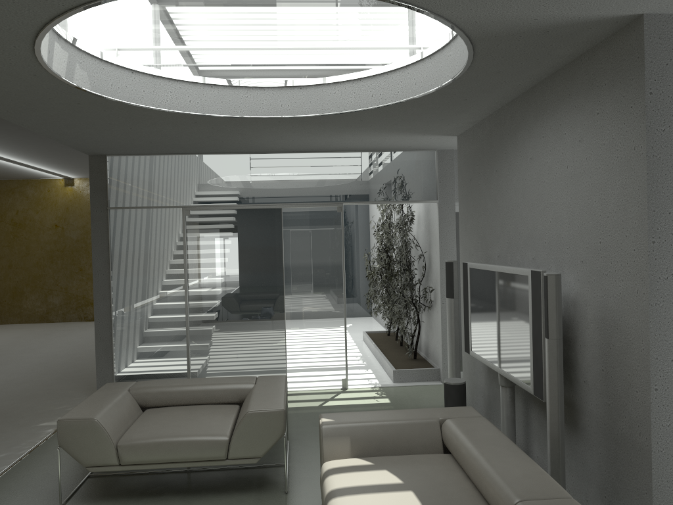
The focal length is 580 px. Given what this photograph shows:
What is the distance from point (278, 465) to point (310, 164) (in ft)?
11.2

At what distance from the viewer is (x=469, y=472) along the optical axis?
116 inches

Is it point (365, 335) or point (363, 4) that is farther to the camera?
point (365, 335)

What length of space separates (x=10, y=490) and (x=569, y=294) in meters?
3.99

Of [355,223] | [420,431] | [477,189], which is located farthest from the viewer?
[355,223]

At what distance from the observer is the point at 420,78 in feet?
13.5

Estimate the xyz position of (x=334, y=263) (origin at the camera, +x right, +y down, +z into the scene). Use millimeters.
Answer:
(-26, 123, 6597)

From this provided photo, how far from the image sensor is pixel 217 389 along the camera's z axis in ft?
15.0

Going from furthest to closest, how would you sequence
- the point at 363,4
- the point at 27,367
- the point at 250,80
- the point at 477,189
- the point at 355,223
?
the point at 355,223 > the point at 27,367 > the point at 477,189 > the point at 250,80 > the point at 363,4

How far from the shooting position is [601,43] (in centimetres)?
311

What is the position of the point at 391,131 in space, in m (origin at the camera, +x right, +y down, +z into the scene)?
(0.52, -1.14, 5.50)

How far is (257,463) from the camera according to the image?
4434 millimetres

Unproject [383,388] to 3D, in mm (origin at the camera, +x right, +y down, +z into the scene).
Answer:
(530, 1538, 6575)

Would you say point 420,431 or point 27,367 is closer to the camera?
point 420,431

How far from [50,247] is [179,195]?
8363mm

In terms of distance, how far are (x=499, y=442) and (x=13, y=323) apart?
1313 cm

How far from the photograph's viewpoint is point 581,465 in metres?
3.46

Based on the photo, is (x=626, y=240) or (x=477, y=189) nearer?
(x=626, y=240)

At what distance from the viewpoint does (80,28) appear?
345cm

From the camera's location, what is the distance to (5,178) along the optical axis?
13.1 m

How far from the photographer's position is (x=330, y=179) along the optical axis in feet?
21.7

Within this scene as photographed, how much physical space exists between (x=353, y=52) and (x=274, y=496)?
9.98 ft

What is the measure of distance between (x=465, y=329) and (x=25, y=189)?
11.8 meters
